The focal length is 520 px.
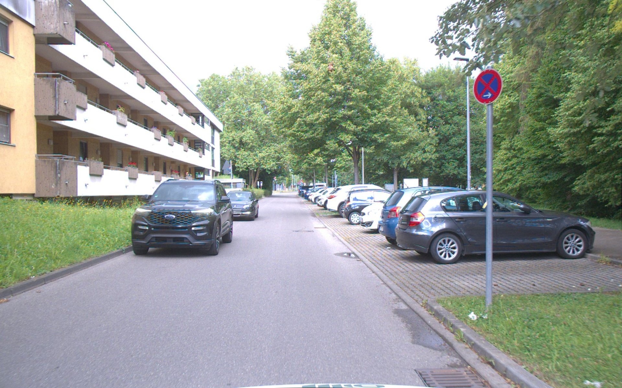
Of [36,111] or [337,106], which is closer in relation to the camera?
[36,111]

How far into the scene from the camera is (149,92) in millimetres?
33818

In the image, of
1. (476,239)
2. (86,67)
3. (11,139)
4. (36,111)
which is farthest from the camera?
(86,67)

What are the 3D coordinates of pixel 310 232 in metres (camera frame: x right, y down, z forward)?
(-0.20, 1.51, 19.68)

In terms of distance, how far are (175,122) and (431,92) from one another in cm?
3211

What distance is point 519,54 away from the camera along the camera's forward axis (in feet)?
18.1

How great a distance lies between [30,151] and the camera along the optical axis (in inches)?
705

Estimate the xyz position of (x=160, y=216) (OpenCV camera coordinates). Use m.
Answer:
(-3.56, 0.56, 11.97)

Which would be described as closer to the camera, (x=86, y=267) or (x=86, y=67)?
(x=86, y=267)

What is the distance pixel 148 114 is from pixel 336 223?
18.9m

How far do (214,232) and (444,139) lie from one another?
170 ft

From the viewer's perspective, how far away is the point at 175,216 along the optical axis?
11.9 meters

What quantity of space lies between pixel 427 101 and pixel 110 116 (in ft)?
133

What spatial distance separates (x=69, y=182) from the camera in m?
19.0

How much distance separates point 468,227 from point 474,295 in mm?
3719

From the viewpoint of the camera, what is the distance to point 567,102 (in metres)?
16.0

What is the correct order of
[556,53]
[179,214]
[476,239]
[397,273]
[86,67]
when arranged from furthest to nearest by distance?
[86,67] > [179,214] > [476,239] > [397,273] > [556,53]

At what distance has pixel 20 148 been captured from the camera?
17242mm

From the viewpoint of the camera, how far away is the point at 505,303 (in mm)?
6213

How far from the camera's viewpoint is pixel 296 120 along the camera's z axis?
3007 cm

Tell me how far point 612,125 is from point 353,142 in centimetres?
1705

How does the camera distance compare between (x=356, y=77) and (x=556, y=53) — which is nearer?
(x=556, y=53)

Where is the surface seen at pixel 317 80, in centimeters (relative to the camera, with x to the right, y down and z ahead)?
(7, -570, 2814)
